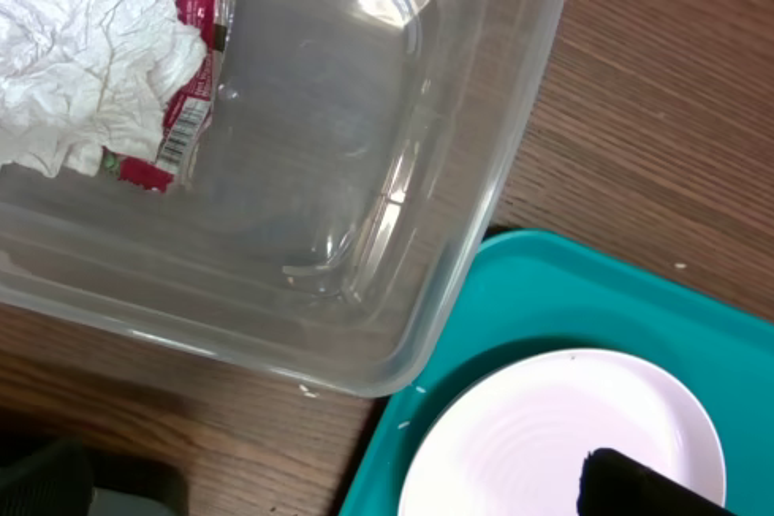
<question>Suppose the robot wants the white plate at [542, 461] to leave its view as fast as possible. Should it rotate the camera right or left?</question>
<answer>left</answer>
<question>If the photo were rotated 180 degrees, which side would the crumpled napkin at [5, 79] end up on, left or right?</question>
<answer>right</answer>
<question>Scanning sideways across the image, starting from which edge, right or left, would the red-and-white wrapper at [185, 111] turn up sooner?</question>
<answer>left</answer>
